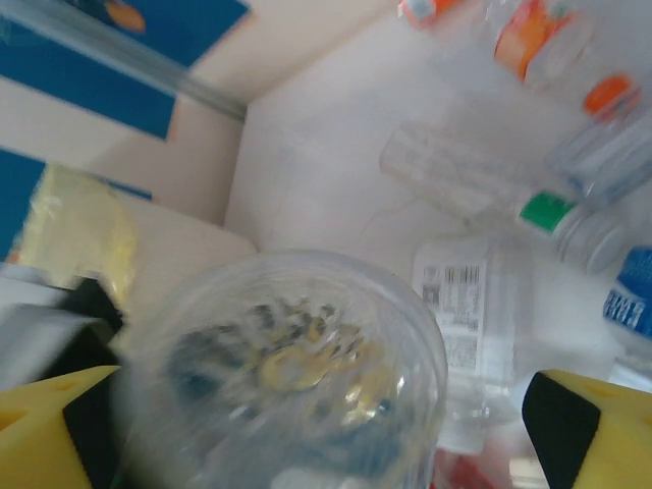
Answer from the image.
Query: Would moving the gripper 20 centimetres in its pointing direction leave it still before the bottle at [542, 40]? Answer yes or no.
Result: yes
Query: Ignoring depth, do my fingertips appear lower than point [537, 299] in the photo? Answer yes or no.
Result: Yes.
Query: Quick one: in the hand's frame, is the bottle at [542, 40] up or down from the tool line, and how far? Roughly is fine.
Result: It's 8 centimetres up in the gripper's frame.
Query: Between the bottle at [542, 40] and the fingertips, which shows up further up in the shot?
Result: The bottle at [542, 40] is further up in the shot.
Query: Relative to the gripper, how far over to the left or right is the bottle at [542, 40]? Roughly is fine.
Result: I'd say 16 centimetres to the right.
